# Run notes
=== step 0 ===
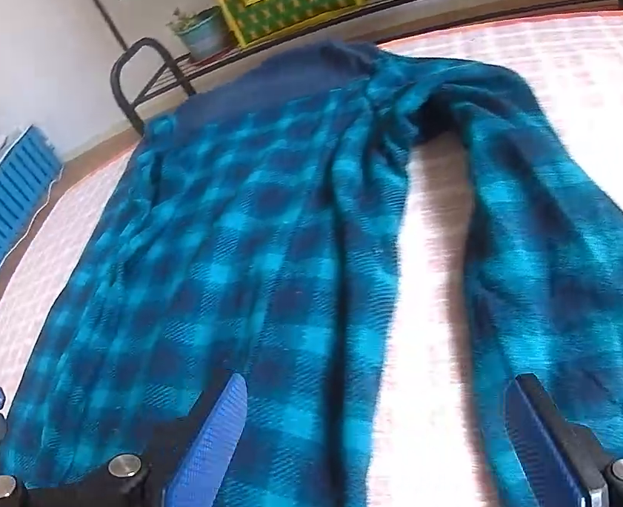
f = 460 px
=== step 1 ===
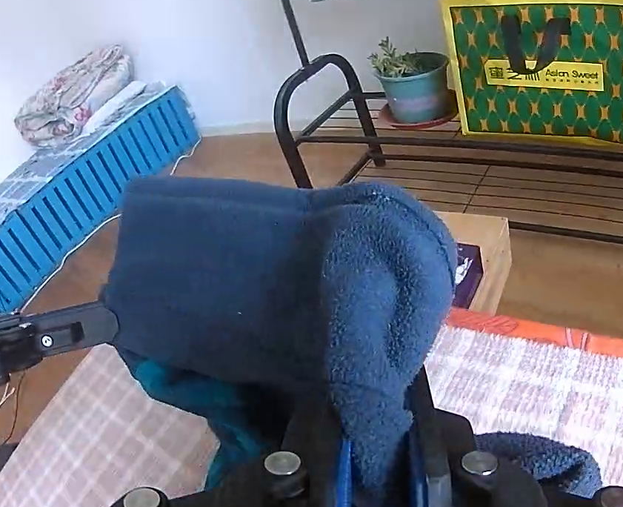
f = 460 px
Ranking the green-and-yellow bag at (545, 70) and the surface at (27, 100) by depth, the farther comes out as the surface at (27, 100).
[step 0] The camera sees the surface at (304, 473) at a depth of 233 mm.
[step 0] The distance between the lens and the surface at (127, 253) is 448 mm.
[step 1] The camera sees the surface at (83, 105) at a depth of 1884 mm.
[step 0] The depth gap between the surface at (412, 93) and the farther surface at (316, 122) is 59 mm.
